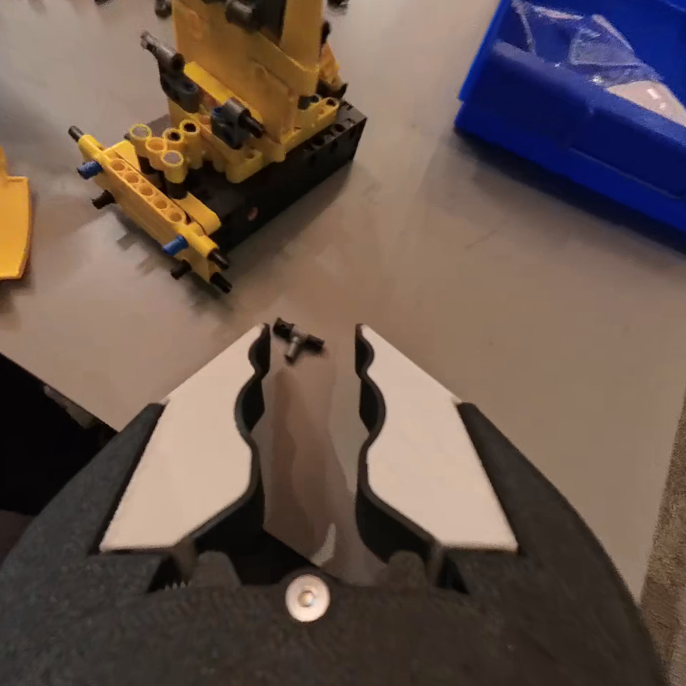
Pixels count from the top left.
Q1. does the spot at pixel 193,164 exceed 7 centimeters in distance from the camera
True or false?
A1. true

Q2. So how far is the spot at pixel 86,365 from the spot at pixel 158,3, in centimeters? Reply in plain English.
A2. It's about 22.8 centimeters.

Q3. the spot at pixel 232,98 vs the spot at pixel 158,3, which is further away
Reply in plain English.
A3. The spot at pixel 158,3 is farther.

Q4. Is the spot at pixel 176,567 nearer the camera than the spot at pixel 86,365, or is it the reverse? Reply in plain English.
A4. The spot at pixel 176,567 is in front.

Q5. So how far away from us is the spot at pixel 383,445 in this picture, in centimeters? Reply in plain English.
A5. The camera is 8.2 centimeters from the spot at pixel 383,445.

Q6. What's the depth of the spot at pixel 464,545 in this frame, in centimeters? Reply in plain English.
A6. Roughly 6.3 centimeters from the viewpoint.

